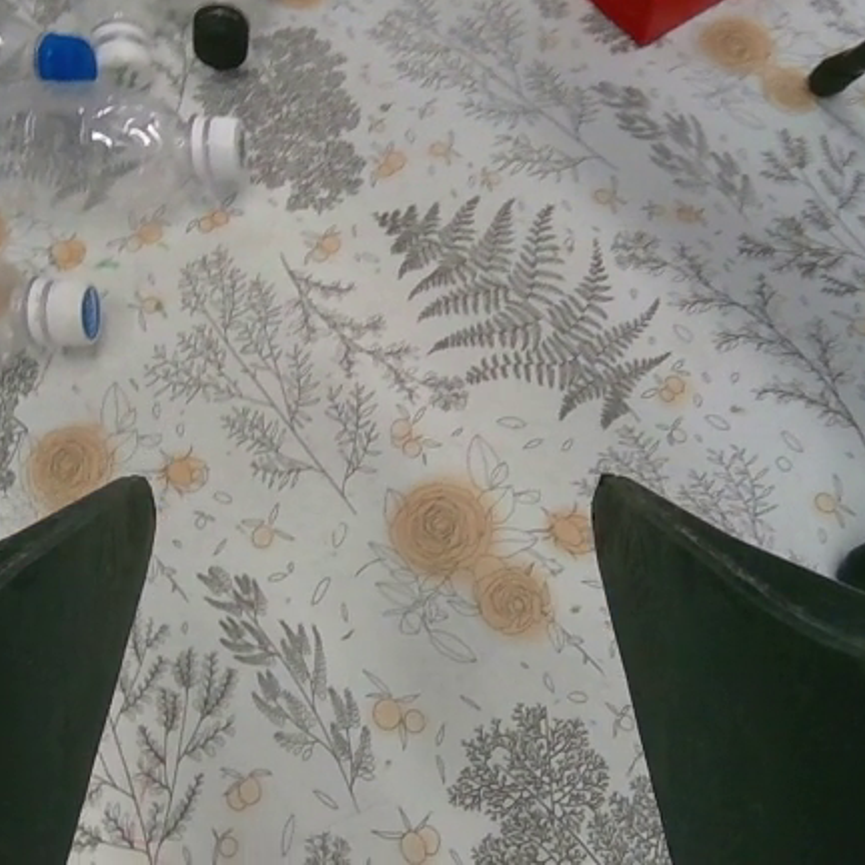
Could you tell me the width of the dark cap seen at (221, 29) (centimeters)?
2.9
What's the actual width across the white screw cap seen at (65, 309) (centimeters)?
3.2
